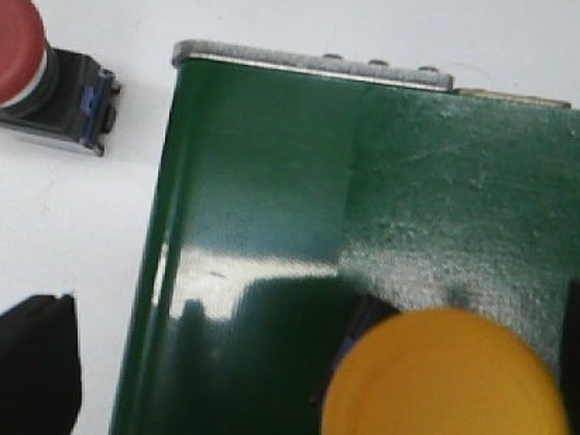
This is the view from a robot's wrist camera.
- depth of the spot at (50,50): 213 mm
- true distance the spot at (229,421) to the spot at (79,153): 127 mm
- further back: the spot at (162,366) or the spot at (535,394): The spot at (162,366)
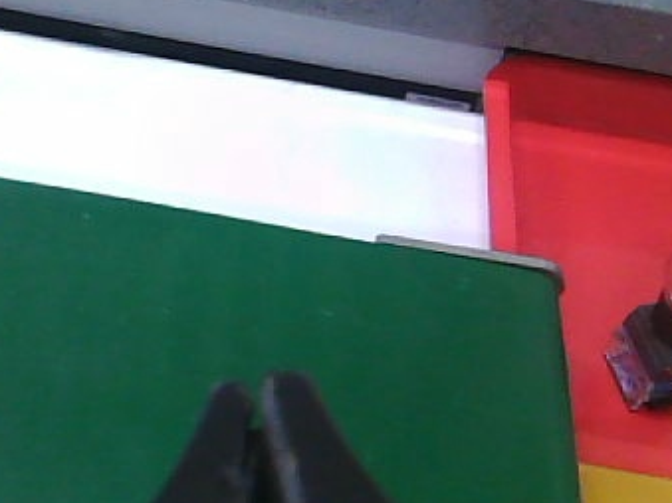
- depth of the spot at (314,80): 574 mm
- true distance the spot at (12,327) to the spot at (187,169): 179 mm
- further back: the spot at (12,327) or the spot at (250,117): The spot at (250,117)
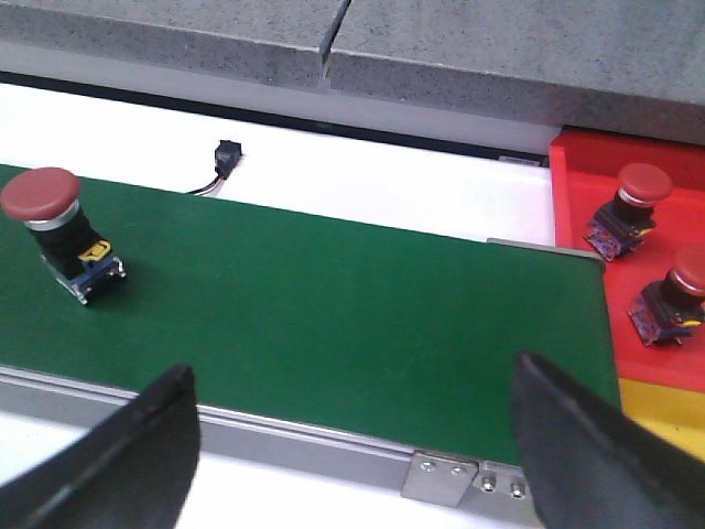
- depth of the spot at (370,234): 364 mm
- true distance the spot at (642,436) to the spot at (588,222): 401 mm
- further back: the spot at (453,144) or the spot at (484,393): The spot at (453,144)
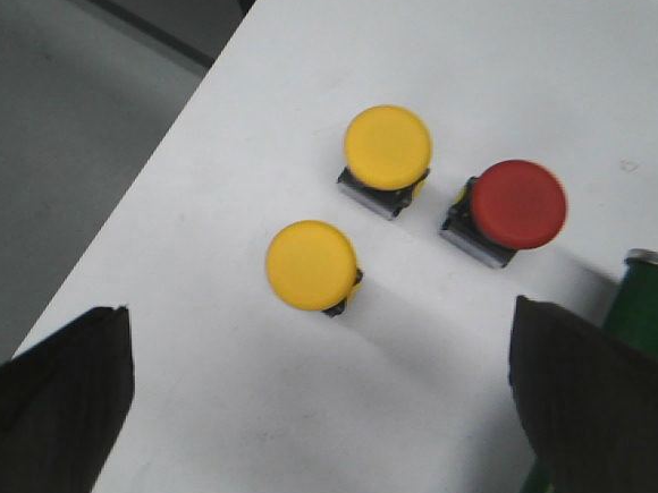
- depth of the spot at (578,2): 322 mm
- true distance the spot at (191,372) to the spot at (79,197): 935 mm
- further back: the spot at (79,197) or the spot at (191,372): The spot at (79,197)
